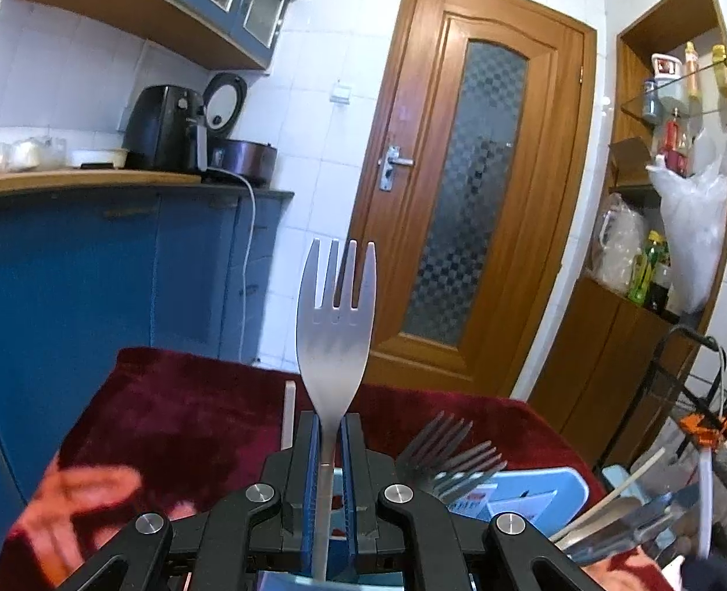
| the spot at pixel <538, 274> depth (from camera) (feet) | 4 |
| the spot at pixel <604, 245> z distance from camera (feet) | 3 |
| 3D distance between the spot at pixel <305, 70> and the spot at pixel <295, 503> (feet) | 5 |
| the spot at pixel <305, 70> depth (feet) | 4 |
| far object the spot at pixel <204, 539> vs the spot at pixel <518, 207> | spot at pixel <518, 207> |
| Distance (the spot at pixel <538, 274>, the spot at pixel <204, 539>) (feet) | 5 |
